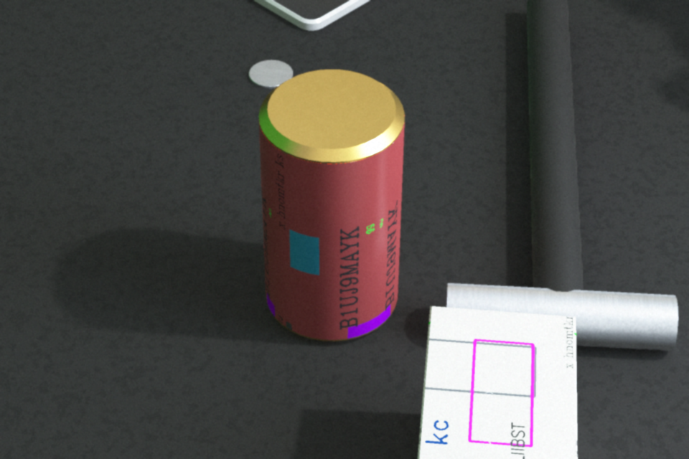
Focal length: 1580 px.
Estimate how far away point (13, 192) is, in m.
0.855
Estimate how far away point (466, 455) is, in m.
0.630
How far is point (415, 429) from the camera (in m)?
0.734
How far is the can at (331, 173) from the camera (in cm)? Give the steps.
Real size ≈ 13.3 cm
Endpoints: (331, 69), (331, 341)
Size in pixels = 341 - 69 = 272 px
Distance = focal length × real size / size in pixels = 1580 × 13.3 / 272 = 77.3 cm
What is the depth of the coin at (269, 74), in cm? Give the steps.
Real size ≈ 2.5 cm
Endpoints: (249, 74), (292, 74)
Size in pixels = 292 - 249 = 43 px
Distance = focal length × real size / size in pixels = 1580 × 2.5 / 43 = 91.9 cm
